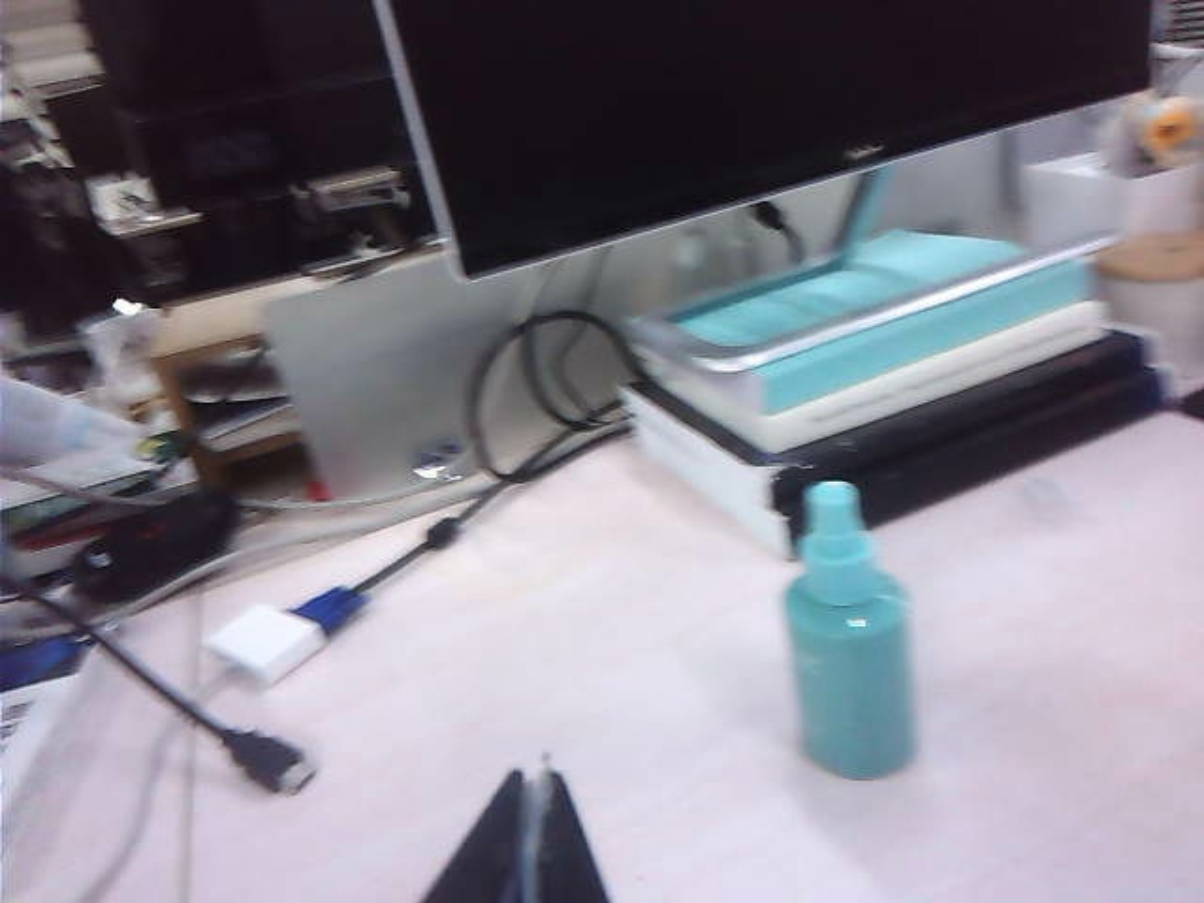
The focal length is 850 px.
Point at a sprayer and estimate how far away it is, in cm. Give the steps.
Pixel: (853, 657)
Opposite edges: (789, 635), (907, 625)
Span in pixels = sqrt((907 - 789)^2 + (635 - 625)^2) = 118 px
Physical span ≈ 4.3 cm
Depth = focal length * physical span / span in pixels = 850 * 4.3 / 118 = 31.0 cm
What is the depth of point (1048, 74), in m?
0.567
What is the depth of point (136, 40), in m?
0.634
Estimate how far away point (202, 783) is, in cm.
40.5
